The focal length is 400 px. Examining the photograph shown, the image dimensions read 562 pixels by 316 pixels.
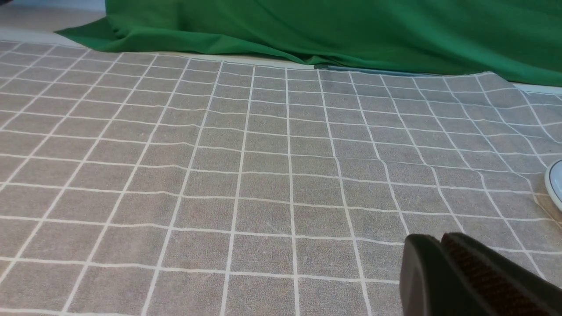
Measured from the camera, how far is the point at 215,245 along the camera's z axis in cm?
29.2

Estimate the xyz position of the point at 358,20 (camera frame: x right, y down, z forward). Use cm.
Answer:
(11.1, -20.9, 58.2)

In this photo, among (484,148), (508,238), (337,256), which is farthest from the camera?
(484,148)

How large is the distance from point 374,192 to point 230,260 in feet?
0.50

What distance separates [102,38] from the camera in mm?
585

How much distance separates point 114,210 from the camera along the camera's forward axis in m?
0.31

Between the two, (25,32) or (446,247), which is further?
(25,32)

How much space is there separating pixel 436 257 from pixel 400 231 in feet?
0.77

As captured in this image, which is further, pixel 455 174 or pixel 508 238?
pixel 455 174

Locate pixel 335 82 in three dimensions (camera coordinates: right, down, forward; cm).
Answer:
(7.3, -11.2, 55.3)

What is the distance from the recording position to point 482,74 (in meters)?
0.59

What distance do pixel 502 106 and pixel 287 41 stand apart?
0.32 m

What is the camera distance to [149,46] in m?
0.57

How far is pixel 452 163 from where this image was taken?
1.373 ft

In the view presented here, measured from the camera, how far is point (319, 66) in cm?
59.6

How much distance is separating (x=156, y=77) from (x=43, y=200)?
24.4 centimetres

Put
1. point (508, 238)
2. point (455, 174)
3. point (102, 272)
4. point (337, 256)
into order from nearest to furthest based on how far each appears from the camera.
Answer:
point (102, 272)
point (337, 256)
point (508, 238)
point (455, 174)

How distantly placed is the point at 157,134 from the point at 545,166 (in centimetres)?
41.5

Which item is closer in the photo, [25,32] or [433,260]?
[433,260]

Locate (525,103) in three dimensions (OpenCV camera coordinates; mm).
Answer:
(331, -81, 543)

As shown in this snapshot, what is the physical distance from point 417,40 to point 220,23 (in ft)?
0.96

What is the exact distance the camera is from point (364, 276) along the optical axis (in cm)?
28.4

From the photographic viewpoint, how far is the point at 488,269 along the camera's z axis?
0.312 ft
